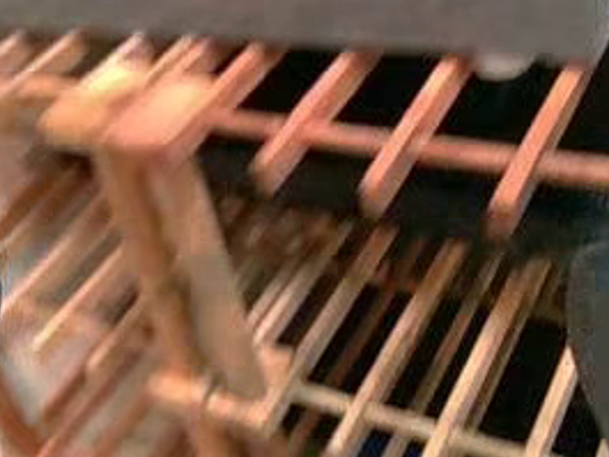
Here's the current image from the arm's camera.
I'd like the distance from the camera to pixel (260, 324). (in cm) 55.2 cm
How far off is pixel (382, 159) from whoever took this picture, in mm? 349 mm
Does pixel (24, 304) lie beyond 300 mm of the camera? Yes
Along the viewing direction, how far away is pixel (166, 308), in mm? 479 mm
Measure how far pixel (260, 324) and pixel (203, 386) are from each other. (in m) 0.057 m
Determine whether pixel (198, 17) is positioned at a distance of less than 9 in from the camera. No
